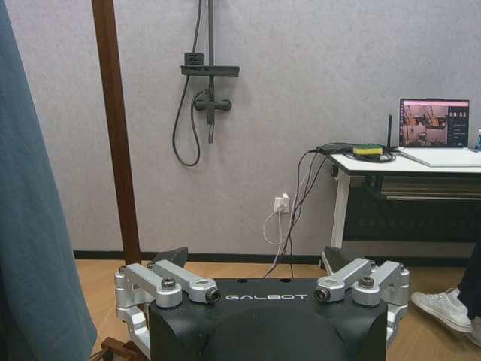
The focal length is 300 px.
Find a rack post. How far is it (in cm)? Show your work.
Pixel: (113, 127)
Edges: (108, 132), (126, 130)
Size in pixels = √((126 − 108)² + (132 − 130)²) = 18 px
Physical size ≈ 4.8 cm
Depth = focal length × physical size ÷ size in pixels = 300 × 4.8 ÷ 18 = 80.0 cm
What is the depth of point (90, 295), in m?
1.545
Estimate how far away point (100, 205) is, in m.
1.743
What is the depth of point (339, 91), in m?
1.529
